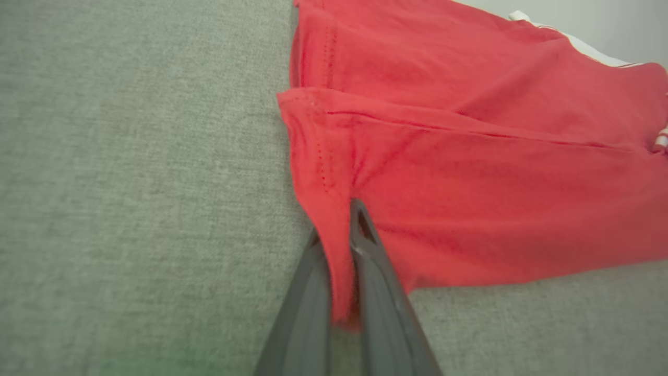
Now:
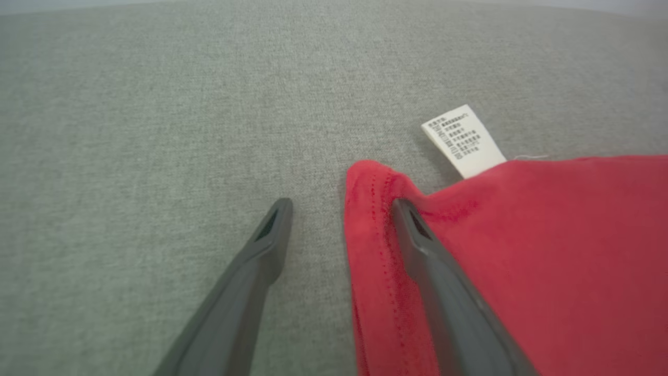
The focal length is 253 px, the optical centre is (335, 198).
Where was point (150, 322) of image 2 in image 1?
[190, 40]
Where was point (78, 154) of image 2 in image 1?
out of view
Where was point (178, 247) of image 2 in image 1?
[217, 19]
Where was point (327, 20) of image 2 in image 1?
out of view
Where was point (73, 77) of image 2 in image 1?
out of view
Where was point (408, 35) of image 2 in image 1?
out of view
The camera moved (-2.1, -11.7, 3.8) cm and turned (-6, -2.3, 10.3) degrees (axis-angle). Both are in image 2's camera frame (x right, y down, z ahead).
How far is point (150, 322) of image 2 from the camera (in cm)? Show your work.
In image 1: (190, 40)
Lens distortion: too large to triangulate
Depth ≈ 7.8 cm
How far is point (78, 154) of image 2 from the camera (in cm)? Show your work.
In image 1: out of view, so can't triangulate
Depth ≈ 10.1 cm
